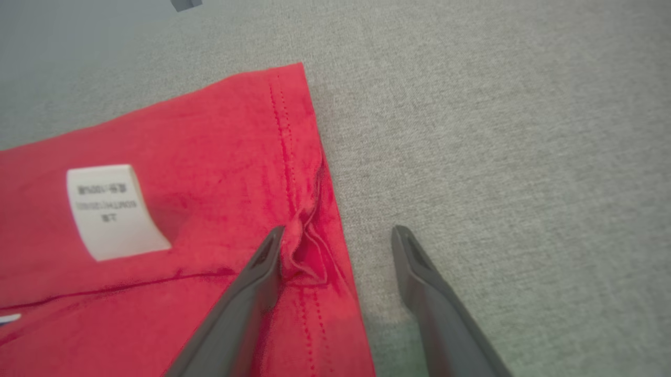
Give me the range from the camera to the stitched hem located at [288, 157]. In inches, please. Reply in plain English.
Looking through the camera, the stitched hem located at [288, 157] is about 4.4 inches away.

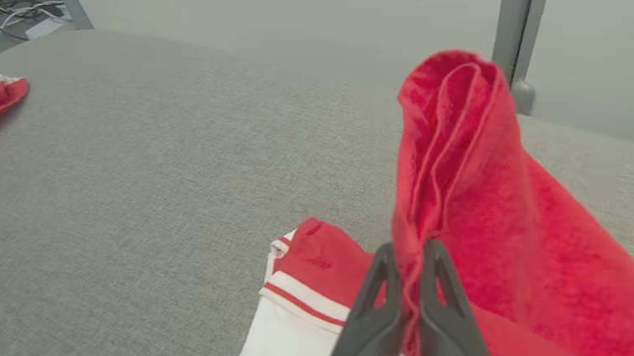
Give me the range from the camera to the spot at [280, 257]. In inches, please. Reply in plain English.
Looking through the camera, the spot at [280, 257] is about 10.3 inches away.

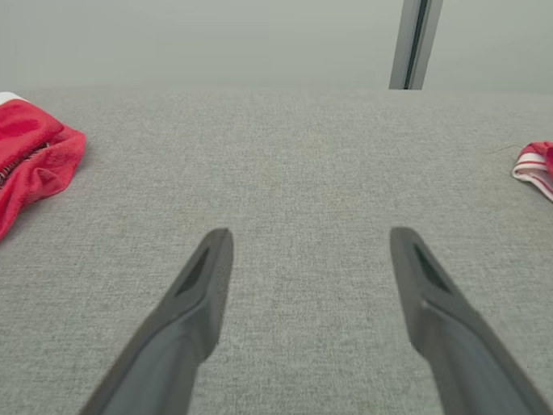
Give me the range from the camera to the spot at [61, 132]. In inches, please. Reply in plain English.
Looking through the camera, the spot at [61, 132] is about 11.7 inches away.

